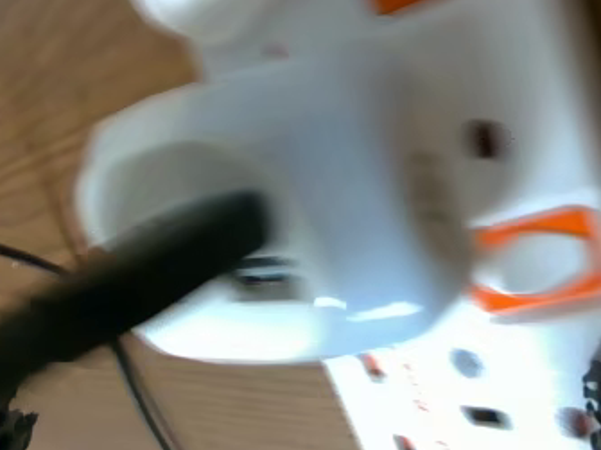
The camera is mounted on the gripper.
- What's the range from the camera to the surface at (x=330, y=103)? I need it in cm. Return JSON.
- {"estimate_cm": 7}
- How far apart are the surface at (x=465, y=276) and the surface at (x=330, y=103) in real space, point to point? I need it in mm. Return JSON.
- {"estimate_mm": 30}
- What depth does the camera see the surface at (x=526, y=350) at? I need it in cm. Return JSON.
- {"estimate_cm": 10}
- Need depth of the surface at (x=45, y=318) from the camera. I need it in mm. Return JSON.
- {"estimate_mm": 56}
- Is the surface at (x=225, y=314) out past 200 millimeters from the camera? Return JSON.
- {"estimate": false}
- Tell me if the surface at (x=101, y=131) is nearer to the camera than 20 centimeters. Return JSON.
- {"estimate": true}
